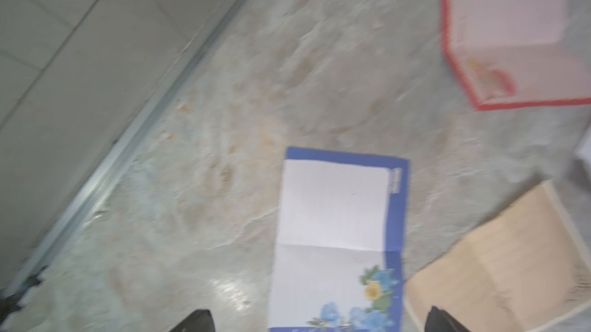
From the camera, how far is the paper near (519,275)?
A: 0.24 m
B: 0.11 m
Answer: A
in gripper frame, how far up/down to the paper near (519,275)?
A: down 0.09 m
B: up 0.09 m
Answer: A
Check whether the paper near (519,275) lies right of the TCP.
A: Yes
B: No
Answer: A
